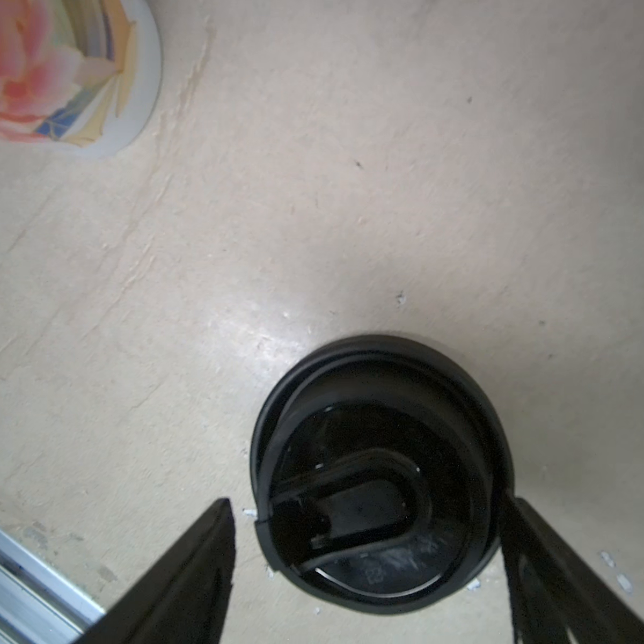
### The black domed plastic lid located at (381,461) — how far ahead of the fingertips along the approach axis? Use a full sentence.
The approach-axis offset between the TCP and the black domed plastic lid located at (381,461) is 1.2 centimeters.

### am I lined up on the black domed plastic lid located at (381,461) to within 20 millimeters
Yes

